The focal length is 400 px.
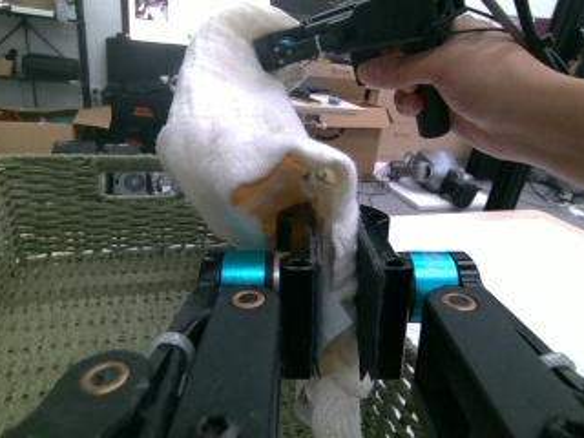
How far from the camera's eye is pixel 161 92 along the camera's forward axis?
274.7 cm

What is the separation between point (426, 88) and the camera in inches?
10.97

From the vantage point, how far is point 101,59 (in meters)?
2.794

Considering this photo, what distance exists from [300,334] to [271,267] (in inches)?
0.60

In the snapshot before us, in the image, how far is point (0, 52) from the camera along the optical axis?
2.645 m

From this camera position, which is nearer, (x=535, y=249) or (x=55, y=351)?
(x=55, y=351)

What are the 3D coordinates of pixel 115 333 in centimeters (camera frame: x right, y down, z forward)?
(-15.3, 9.9, 34.3)

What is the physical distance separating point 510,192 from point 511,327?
173.0cm

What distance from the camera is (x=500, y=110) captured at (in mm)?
234

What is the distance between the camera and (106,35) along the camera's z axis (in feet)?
8.982

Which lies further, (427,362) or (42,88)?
(42,88)

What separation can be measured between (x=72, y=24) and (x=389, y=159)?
2518mm

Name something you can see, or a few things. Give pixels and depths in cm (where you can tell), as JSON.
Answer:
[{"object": "towel", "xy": [239, 137]}, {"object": "basket", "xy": [15, 274], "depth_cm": 39.5}]

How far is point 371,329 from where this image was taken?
3.29 inches

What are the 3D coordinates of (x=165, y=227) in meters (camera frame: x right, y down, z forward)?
(-0.147, 0.010, 0.458)

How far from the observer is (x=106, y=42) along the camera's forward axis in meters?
2.740

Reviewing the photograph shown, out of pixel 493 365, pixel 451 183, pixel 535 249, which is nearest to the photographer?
pixel 493 365

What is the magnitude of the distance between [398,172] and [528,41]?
9.118 feet
